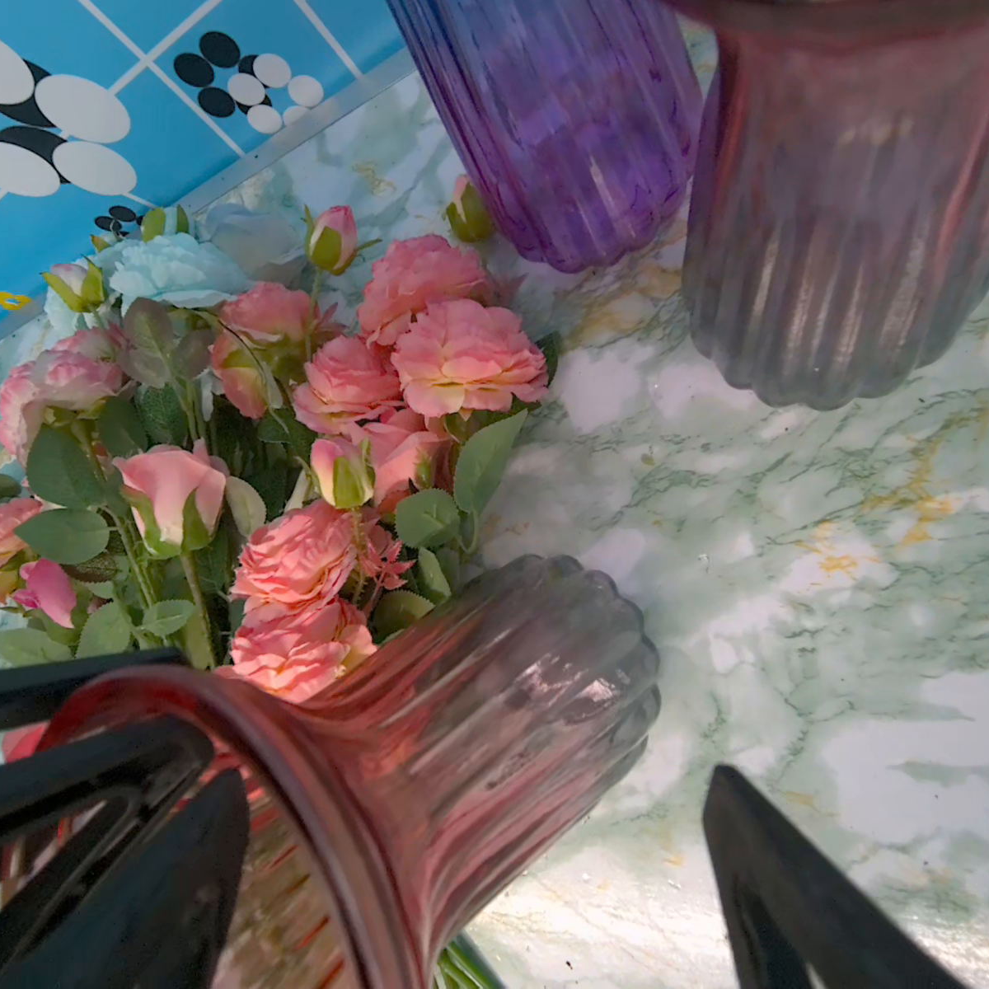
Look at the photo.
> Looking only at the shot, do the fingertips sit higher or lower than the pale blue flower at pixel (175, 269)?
lower
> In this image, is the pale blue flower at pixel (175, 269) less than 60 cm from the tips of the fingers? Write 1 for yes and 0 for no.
1
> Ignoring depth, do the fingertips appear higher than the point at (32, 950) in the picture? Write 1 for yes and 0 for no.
1
